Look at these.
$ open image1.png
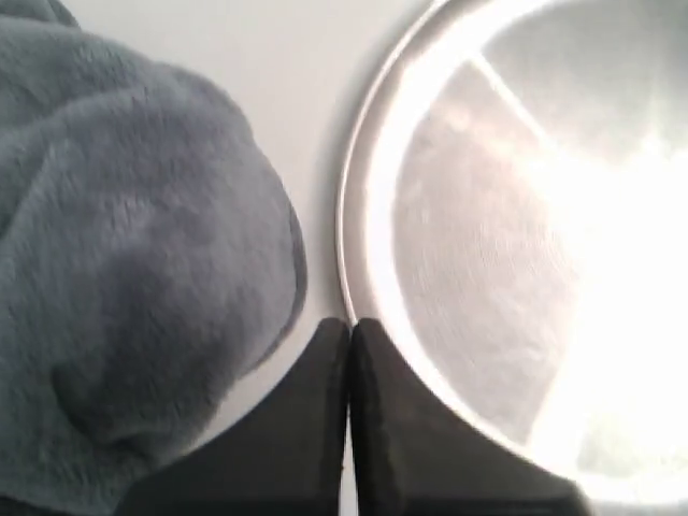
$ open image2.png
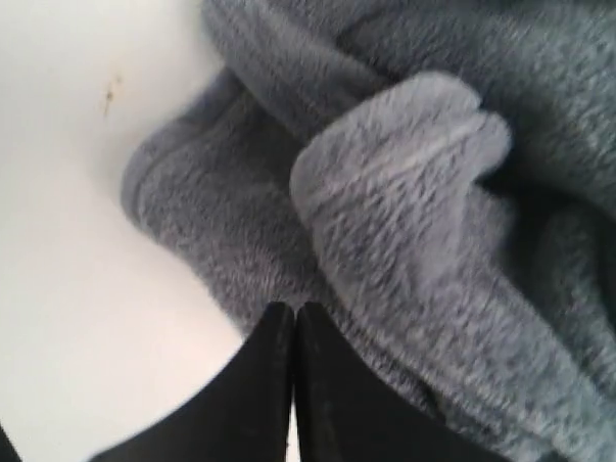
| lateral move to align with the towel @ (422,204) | 1.3 inches right. |
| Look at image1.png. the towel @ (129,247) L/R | Left. |
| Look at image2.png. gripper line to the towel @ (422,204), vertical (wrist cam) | 1.4 inches up. |
